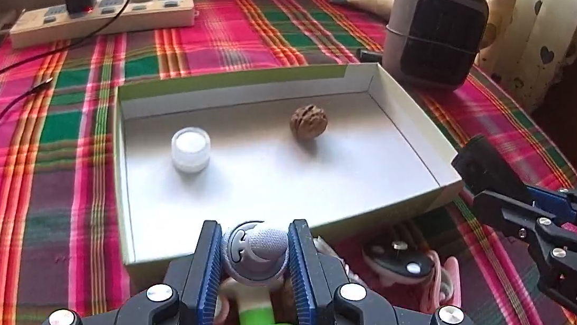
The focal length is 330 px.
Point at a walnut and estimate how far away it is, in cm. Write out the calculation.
Location: (307, 124)
Edge pixels: (291, 128), (326, 116)
Size in the image = √((326 - 291)² + (128 - 116)²) = 37 px
Real size ≈ 2.9 cm
Depth = focal length · real size / size in the image = 330 · 2.9 / 37 = 25.9 cm
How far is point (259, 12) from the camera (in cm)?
44.8
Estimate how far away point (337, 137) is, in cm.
26.4
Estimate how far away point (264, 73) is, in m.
0.263
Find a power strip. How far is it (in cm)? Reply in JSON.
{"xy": [169, 9], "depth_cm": 36.9}
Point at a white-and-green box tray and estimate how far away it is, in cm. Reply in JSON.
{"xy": [378, 165], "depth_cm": 24.7}
